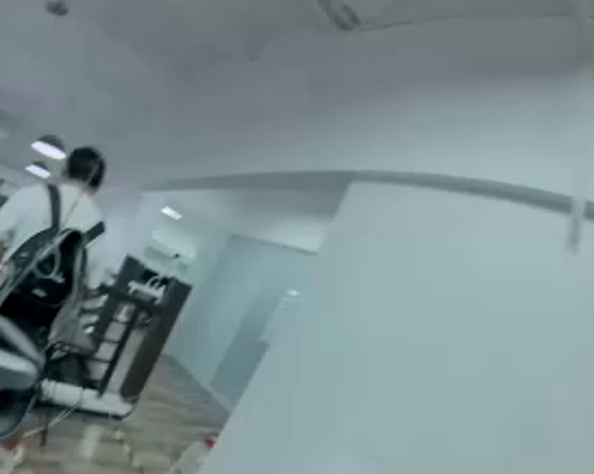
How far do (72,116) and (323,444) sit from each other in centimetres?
634.4

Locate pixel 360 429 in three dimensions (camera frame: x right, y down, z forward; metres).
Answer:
(0.286, 0.707, 1.165)

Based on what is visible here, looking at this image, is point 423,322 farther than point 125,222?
No

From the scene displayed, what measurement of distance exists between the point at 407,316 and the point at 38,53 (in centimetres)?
543.4

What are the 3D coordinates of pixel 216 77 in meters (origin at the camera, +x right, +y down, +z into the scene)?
(-0.788, -1.833, 3.720)

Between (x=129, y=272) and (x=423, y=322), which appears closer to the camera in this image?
(x=423, y=322)

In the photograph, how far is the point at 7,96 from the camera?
4.429m

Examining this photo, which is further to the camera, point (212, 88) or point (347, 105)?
point (212, 88)

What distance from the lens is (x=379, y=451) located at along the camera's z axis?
1082 mm

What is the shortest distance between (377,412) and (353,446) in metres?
0.164

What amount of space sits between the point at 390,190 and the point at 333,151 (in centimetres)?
44.2

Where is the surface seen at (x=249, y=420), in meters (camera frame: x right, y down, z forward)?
(-0.191, 0.888, 1.441)

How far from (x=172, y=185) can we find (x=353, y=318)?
8.874 feet

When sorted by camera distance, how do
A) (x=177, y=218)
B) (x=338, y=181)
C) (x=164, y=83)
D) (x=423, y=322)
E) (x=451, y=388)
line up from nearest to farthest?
(x=451, y=388) < (x=423, y=322) < (x=338, y=181) < (x=164, y=83) < (x=177, y=218)

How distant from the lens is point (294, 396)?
4.570 feet

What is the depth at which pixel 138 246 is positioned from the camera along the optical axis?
433.4cm

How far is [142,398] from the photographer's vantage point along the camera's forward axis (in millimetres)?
2795

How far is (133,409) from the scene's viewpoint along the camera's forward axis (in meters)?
2.302

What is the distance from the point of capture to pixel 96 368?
2.680 m

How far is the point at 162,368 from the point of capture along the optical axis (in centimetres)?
413.5

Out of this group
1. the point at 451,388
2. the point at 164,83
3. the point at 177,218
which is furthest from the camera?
the point at 177,218

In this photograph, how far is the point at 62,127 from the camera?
496.8 cm

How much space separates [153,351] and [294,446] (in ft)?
5.285
